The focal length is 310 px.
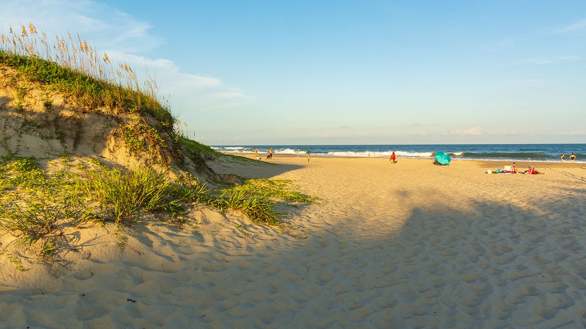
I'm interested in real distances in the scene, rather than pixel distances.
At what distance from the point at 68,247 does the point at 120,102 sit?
563 cm

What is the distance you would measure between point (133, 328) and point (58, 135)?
6312 mm

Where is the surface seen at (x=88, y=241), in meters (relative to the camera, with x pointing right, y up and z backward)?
(-2.66, -1.01, -3.90)

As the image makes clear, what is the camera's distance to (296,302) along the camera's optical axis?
3653mm

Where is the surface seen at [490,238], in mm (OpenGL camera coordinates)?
(4176, -1568, -6590)

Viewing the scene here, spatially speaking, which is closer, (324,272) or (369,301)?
(369,301)

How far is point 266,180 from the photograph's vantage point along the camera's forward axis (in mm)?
13345

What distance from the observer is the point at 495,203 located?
1016cm

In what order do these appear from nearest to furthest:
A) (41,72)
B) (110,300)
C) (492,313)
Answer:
(110,300) < (492,313) < (41,72)

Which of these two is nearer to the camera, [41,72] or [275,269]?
[275,269]

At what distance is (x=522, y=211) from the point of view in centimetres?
899

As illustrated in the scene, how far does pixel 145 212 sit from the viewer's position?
498 centimetres

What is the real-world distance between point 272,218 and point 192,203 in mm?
1691

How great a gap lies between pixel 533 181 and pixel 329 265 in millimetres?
17168

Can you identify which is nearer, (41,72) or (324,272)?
(324,272)

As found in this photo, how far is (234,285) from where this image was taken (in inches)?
150

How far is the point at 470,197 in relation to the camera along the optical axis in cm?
1142

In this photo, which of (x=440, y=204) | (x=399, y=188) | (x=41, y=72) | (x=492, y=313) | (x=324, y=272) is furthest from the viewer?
(x=399, y=188)

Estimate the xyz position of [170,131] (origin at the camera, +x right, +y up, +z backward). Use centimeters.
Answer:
(-389, 103, -955)

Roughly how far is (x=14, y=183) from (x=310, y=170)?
16089 mm

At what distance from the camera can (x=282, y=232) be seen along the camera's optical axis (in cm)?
603

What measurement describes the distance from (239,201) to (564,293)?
5.36 m

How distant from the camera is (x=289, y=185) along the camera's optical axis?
1251 centimetres
